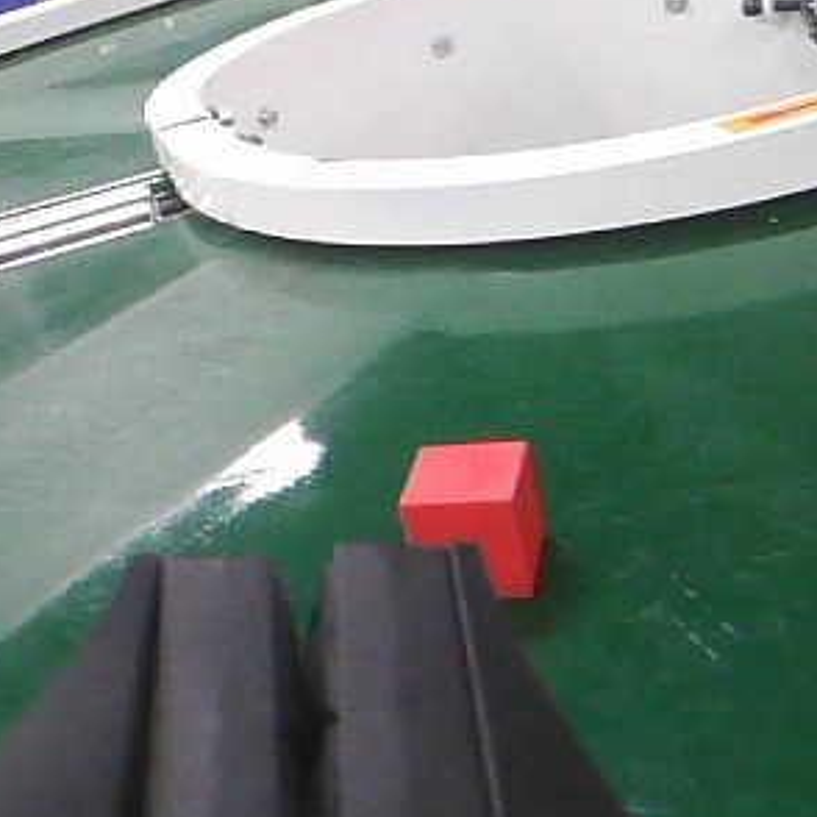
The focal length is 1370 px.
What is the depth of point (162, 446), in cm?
55.3
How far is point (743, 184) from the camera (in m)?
0.626
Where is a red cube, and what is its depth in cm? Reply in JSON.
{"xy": [473, 493], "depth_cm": 40.2}
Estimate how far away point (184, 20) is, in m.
1.516
